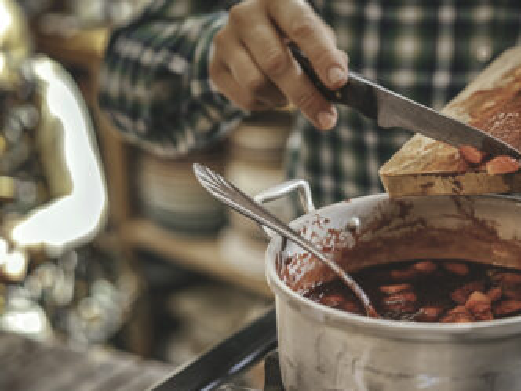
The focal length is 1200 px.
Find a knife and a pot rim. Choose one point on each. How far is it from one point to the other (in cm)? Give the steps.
Knife: pixel (404, 112), depth: about 94.9 cm
Pot rim: pixel (448, 328), depth: about 73.9 cm
Difference across the image: about 16.0 cm
Depth difference = 94.9 - 73.9 = 21.0 cm
Total distance = sqrt(difference across the image^2 + depth difference^2) = sqrt(16.0^2 + 21.0^2) = 26.4 cm
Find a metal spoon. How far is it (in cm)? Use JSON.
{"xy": [272, 223], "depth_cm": 86.3}
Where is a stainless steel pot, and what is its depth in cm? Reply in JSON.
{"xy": [441, 357], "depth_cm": 75.2}
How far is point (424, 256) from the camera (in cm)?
99.5
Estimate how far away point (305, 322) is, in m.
0.79
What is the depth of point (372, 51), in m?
1.38
